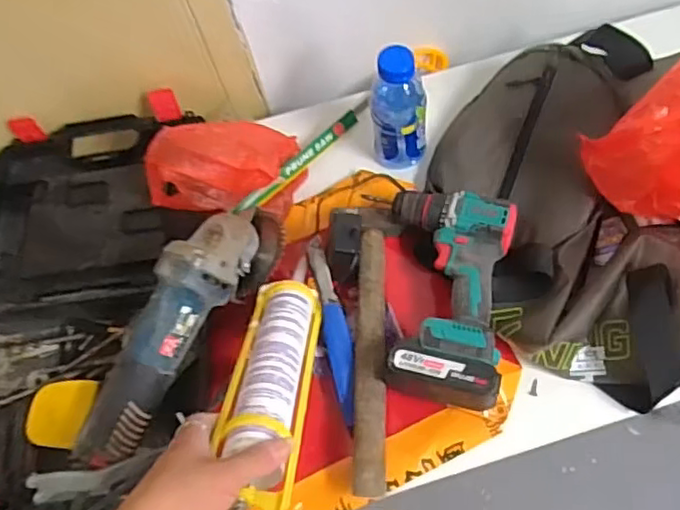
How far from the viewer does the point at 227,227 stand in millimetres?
666

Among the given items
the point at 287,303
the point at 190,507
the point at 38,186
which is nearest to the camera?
the point at 190,507

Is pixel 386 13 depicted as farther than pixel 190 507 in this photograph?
Yes

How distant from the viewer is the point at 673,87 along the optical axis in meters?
0.552

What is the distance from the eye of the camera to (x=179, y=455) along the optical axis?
0.445 meters

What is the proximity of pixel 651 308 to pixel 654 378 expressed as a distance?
0.232 ft

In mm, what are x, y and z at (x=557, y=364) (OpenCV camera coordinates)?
(230, 115, 664)

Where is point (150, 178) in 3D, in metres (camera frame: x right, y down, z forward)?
(-0.210, -0.086, 0.730)

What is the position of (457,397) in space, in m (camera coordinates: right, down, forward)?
(0.117, 0.140, 0.628)

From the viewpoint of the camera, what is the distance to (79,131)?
0.851 meters

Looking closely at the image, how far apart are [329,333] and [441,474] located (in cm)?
18.5

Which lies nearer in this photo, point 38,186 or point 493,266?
point 493,266

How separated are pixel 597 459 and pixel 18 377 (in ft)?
3.745

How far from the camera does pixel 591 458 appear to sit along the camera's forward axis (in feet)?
4.461

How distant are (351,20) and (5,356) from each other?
0.597m

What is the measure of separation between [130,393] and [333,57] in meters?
0.522

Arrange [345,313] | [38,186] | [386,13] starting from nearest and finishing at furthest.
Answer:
[345,313] < [38,186] < [386,13]

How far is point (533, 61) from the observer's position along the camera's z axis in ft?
2.498

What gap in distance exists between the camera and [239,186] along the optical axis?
732mm

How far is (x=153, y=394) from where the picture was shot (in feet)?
2.132

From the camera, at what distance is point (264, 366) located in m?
0.549

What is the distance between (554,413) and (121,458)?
43.9cm

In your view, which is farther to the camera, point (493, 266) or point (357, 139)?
point (357, 139)
